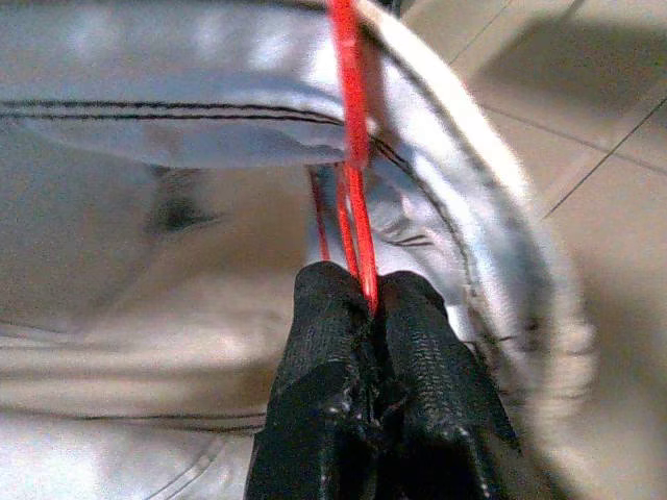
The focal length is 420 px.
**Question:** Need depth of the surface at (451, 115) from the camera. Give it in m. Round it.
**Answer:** 0.07 m

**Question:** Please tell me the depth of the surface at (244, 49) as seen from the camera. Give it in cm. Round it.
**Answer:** 7 cm

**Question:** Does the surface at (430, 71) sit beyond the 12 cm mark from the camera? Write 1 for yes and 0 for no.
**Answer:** 0

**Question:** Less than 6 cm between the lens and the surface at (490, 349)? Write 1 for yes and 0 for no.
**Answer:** 0

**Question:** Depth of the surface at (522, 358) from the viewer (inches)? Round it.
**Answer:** 3 in

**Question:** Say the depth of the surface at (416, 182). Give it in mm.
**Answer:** 80 mm

